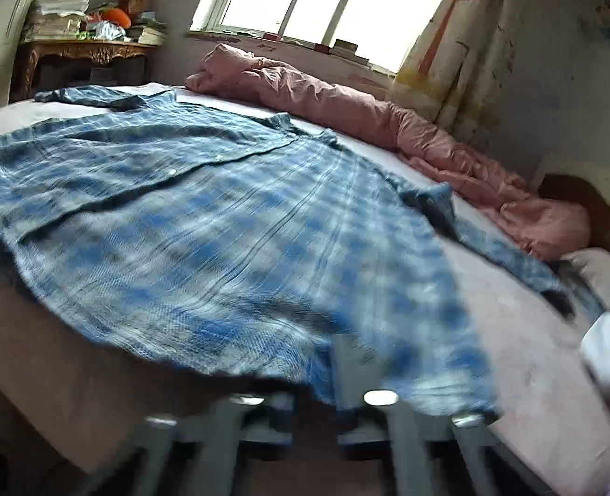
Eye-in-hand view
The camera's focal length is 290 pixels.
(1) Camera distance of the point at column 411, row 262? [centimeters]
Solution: About 25.2 centimeters
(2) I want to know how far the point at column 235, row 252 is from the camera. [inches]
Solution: About 6.6 inches
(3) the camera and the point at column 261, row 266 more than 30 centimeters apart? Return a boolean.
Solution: False
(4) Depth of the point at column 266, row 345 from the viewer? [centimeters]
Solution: About 11.1 centimeters
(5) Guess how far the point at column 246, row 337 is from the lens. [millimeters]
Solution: About 113 millimeters
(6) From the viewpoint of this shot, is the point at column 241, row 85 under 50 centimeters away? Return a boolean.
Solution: False
